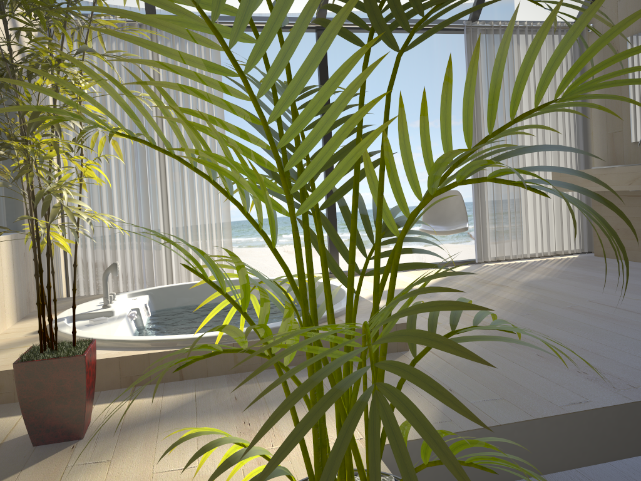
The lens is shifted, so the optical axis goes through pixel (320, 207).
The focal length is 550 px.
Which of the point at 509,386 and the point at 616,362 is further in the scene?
the point at 616,362

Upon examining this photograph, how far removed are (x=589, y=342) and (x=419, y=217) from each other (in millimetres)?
1893

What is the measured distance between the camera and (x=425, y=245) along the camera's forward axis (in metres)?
15.1

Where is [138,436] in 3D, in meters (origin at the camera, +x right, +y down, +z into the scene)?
(-0.56, 0.70, 1.71)

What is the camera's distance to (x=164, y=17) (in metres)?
0.72

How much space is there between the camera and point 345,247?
3.25ft

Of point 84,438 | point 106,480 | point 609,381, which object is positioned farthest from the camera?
point 609,381

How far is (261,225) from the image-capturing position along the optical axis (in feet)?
2.57

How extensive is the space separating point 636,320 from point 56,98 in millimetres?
2805

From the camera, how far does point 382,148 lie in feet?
2.61

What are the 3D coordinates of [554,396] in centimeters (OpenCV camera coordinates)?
(77, 62, 183)

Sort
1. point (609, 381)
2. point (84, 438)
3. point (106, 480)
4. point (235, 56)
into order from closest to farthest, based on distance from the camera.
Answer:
point (106, 480) < point (84, 438) < point (609, 381) < point (235, 56)

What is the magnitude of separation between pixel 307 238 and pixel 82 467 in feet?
3.82

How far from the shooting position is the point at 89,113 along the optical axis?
80cm

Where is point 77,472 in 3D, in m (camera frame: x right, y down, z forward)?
(-0.65, 0.72, 1.50)

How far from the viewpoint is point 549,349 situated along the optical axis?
7.64ft

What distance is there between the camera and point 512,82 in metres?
4.84

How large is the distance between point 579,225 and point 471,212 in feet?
33.3

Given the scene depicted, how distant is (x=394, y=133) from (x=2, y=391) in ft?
44.7

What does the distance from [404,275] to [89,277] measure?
94.9 inches

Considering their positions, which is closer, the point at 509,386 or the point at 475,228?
the point at 509,386

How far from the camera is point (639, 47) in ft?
2.32

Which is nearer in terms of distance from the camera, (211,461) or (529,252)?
(211,461)
